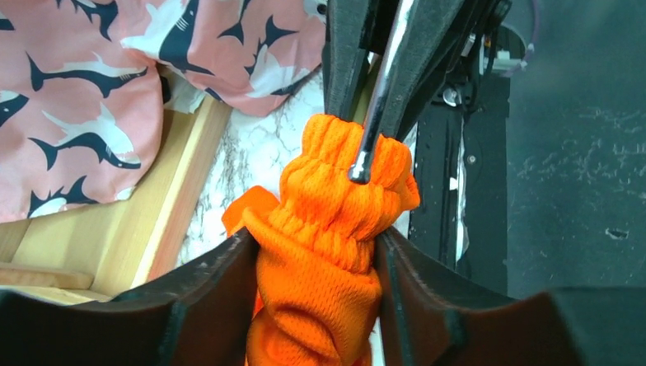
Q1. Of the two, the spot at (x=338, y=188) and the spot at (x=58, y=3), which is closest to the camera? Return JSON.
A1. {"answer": "spot at (x=338, y=188)"}

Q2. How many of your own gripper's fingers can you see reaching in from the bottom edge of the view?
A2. Two

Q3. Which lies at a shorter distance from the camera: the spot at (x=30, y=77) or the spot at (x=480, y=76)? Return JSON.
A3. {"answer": "spot at (x=30, y=77)"}

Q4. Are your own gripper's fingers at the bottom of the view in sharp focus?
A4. They look blurry, while the fabric between them is sharper.

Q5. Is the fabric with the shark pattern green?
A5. No, the shark-patterned fabric is pink.

